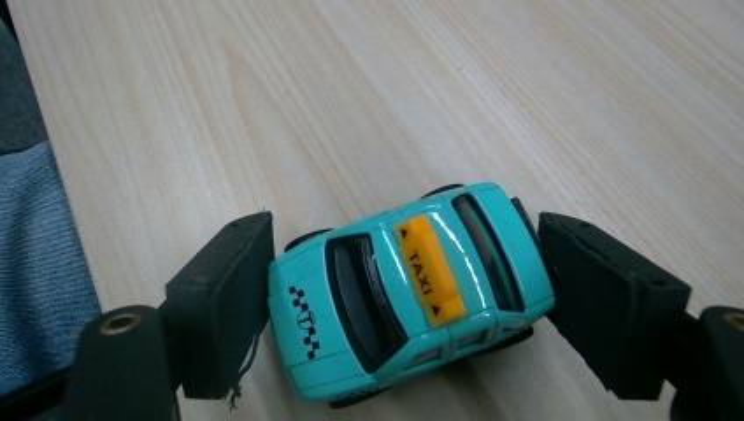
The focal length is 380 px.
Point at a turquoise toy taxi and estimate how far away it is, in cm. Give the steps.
Location: (406, 290)
Edge pixels: (277, 339), (533, 242)
Span in the image = √((533 - 277)² + (339 - 242)²) = 274 px
True span ≈ 5.2 cm
Depth = focal length × true span / span in the image = 380 × 5.2 / 274 = 7.2 cm
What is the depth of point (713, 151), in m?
0.127
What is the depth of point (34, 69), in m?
0.142
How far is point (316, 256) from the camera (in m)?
0.073
